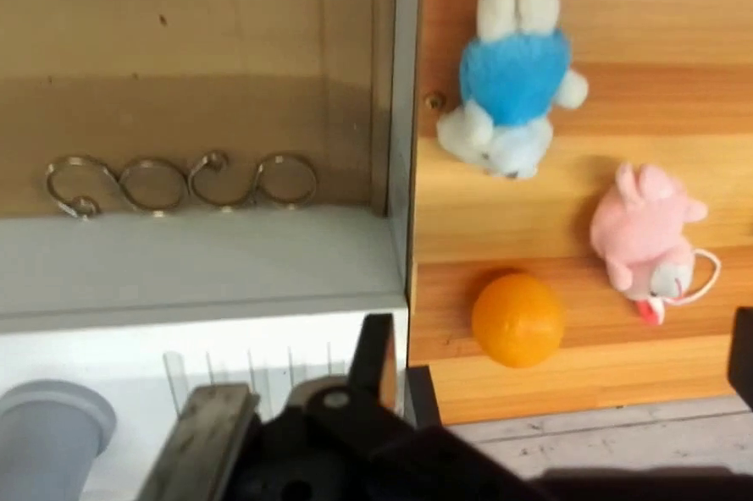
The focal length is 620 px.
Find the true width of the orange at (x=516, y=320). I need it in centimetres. Looks like 4 centimetres.
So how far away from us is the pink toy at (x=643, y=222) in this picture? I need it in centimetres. The depth is 27 centimetres.
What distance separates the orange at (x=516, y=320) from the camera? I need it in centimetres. 28 centimetres.
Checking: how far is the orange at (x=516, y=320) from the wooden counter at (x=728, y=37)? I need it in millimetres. Around 144 millimetres, point to point.
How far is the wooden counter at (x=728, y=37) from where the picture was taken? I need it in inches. Depth: 10 inches.
